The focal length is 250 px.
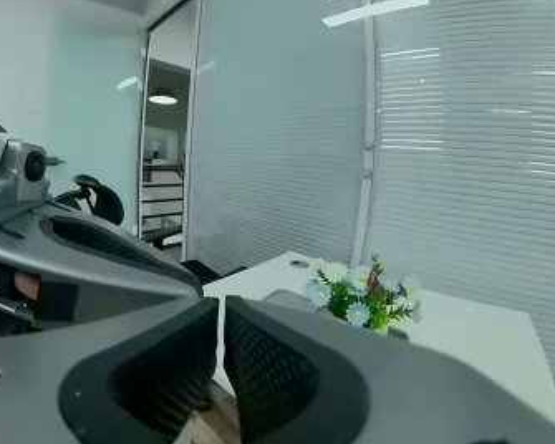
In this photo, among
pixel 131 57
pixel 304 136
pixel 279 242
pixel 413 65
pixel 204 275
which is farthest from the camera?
pixel 131 57

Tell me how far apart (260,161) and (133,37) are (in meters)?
1.956

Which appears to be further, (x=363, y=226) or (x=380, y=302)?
(x=363, y=226)

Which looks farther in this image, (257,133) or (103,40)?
(103,40)

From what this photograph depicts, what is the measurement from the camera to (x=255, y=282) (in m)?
0.731

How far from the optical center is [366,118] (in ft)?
2.756

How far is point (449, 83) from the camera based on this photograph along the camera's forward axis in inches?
26.65

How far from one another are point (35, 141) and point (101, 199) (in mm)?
1546

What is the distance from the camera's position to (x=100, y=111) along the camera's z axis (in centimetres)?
168.6

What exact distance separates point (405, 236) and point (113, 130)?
7.478 feet

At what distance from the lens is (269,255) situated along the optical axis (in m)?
1.227

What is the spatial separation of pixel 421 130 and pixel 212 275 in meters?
1.198

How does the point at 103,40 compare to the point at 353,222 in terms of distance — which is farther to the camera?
the point at 103,40

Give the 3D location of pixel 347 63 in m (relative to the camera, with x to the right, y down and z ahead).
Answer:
(0.291, -0.591, 0.850)

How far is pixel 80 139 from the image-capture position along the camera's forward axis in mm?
1623

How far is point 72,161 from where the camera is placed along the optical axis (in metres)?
1.614

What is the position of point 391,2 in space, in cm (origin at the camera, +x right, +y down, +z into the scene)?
(46.4, -76.8, 69.3)

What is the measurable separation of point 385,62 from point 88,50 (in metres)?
2.291

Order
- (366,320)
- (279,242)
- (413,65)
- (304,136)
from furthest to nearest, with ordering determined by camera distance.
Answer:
(279,242) > (304,136) > (413,65) > (366,320)

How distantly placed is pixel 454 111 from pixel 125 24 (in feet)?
8.583

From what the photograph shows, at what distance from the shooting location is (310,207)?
3.470ft

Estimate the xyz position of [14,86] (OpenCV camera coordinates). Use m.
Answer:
(-1.999, -0.972, 1.084)

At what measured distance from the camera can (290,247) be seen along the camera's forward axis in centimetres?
114.6
